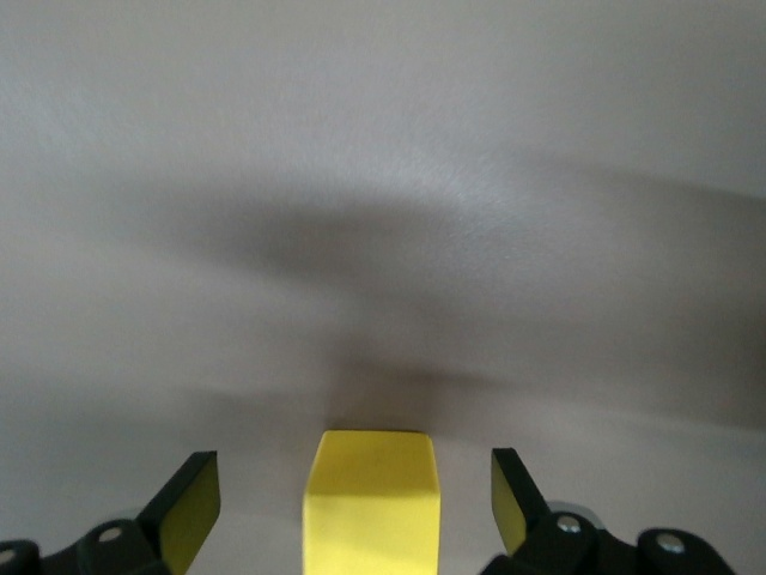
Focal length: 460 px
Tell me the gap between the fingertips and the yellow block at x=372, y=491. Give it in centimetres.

About 1.3 cm.

